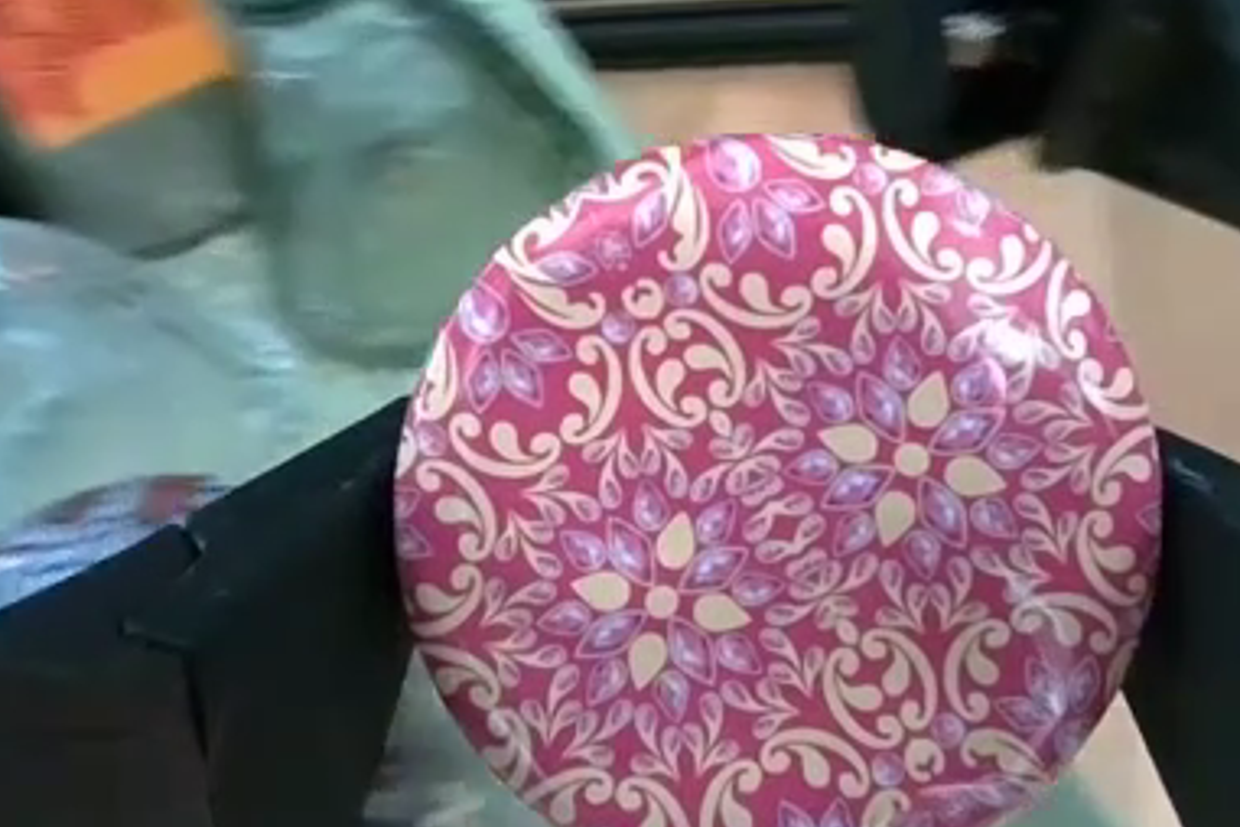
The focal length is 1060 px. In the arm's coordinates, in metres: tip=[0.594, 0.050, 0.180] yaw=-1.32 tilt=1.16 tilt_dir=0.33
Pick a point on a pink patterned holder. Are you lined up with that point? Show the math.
Pink patterned holder: at (782, 467)
Going straight down, the gripper lands at: (748, 446)
Offset right in the picture ≈ 0.005 m
Offset up in the picture ≈ -0.018 m
Picture right, in the arm's axes = (cos(yaw), sin(yaw)) = (cos(-1.32), sin(-1.32)) = (0.248, -0.969)
Picture up, in the arm's axes = (-sin(yaw), cos(yaw)) = (0.969, 0.248)
Move = offset right × picture right + offset up × picture up = 0.005 × (0.248, -0.969) + (-0.018) × (0.969, 0.248) = (-0.016, -0.009) m
New position = tip + move = (0.594, 0.050) + (-0.016, -0.009) = (0.578, 0.041) m
Distance to move = √((-0.016)² + (-0.009)²) = 0.018 m
Lined up (within 0.02 m)? 0.018 < 0.02, so yes
